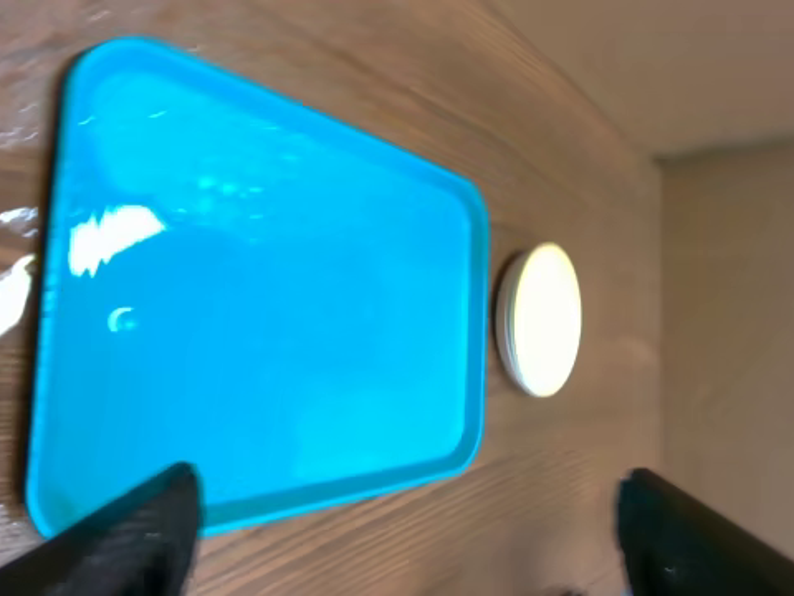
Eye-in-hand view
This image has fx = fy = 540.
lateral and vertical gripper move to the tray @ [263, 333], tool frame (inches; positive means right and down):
-4.2, 4.8
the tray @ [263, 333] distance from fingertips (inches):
12.4
